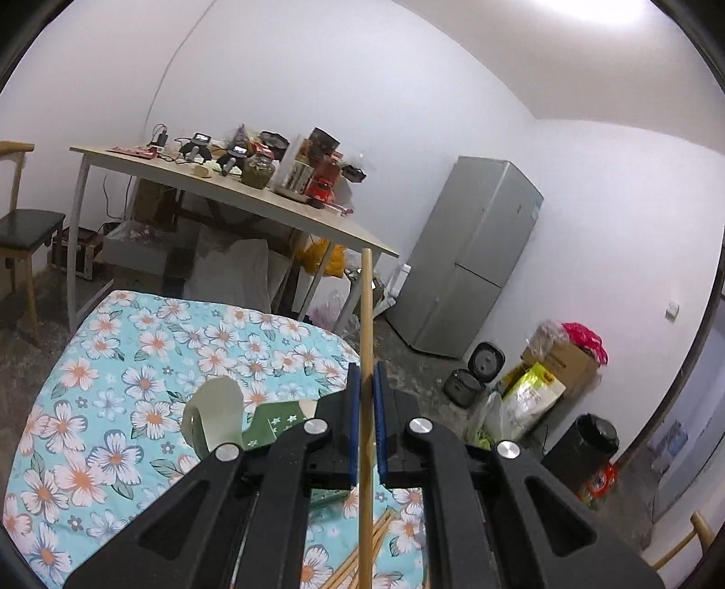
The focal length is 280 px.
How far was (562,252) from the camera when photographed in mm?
1781

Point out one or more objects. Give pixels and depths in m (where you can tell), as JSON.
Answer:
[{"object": "pale spoon", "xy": [215, 414], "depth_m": 0.181}, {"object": "floral table", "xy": [132, 363], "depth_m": 0.301}, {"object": "chair", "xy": [23, 230]}, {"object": "black bin", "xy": [585, 440]}, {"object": "cluttered side table", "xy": [233, 188], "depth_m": 0.743}, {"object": "grey fridge", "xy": [476, 257], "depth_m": 1.909}]

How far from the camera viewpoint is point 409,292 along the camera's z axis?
7.485 ft

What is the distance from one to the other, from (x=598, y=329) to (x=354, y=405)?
208.1cm

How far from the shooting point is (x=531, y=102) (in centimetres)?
206.3

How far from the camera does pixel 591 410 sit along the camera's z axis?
50.15 inches

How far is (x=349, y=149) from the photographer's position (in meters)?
1.926

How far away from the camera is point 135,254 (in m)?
0.789

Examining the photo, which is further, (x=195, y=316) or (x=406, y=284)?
(x=406, y=284)

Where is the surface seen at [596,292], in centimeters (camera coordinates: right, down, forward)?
(163.9, -3.1, 146.9)

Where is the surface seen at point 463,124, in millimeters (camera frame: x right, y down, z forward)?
(899, -1524, 2065)

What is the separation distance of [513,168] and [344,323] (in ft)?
5.475

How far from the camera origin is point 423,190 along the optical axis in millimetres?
2251

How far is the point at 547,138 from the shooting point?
2034 millimetres

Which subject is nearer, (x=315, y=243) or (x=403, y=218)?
(x=315, y=243)

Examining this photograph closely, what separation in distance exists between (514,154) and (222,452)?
313.2cm

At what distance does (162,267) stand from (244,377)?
759 millimetres

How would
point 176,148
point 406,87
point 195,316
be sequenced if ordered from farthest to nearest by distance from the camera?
point 406,87 → point 176,148 → point 195,316
